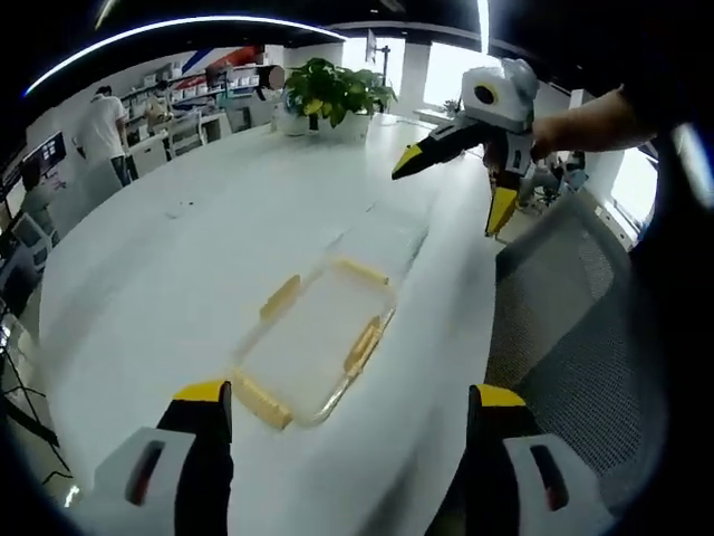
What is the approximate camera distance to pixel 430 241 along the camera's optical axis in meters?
0.357

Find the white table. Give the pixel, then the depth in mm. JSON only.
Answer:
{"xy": [167, 257], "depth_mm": 294}

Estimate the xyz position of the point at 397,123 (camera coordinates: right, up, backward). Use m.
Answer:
(0.283, 0.976, -1.266)

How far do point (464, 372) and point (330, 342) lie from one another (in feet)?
0.465

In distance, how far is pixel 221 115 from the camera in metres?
2.297

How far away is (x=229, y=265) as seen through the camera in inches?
11.43

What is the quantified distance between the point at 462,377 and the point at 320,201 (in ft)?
1.195

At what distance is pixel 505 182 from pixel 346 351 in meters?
0.223

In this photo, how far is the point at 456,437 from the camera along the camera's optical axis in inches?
6.36

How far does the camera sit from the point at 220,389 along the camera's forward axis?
86 millimetres

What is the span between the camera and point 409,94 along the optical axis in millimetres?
3908

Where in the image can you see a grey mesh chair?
(579,323)

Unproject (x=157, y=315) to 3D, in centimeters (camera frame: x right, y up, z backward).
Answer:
(-24.9, -5.0, -22.1)

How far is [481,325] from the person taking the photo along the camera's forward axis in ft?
0.823

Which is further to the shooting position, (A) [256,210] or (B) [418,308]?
(A) [256,210]

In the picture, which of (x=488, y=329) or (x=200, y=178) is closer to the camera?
(x=488, y=329)

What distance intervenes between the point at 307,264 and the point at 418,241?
173 millimetres

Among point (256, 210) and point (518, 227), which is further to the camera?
point (518, 227)

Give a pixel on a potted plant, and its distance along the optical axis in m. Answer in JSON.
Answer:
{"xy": [331, 89], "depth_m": 0.587}

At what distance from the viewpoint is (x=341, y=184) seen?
1.571ft
